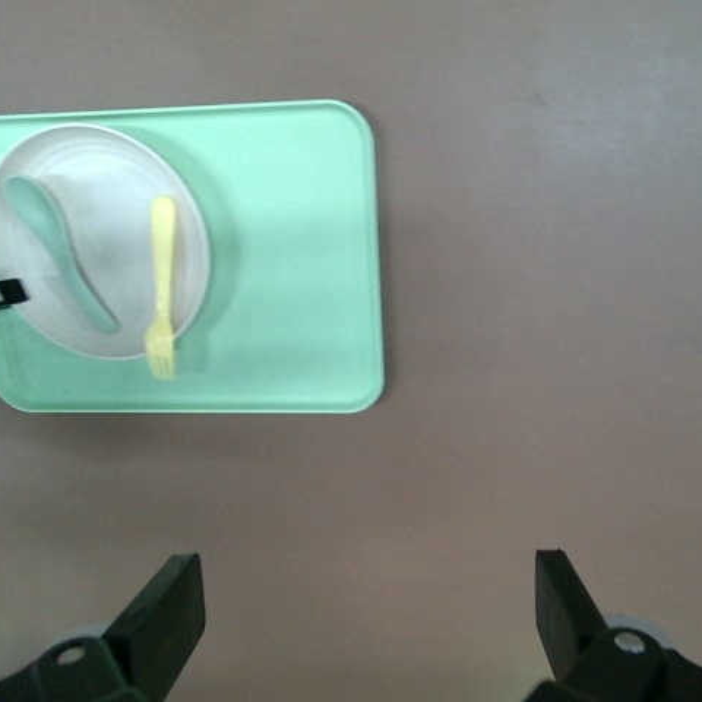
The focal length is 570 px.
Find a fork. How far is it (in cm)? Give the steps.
Location: (158, 340)
Edge pixels: (159, 378), (161, 195)
Size in pixels = √((161 - 159)² + (378 - 195)²) = 183 px
Physical size ≈ 16.2 cm
Distance = focal length · physical size / size in pixels = 570 · 16.2 / 183 = 50.5 cm
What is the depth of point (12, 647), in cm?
65.6
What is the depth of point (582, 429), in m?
0.517
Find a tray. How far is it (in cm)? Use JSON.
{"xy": [278, 174], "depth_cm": 46.8}
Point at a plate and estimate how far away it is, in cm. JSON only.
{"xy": [106, 179], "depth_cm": 47.8}
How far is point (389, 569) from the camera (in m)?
0.580
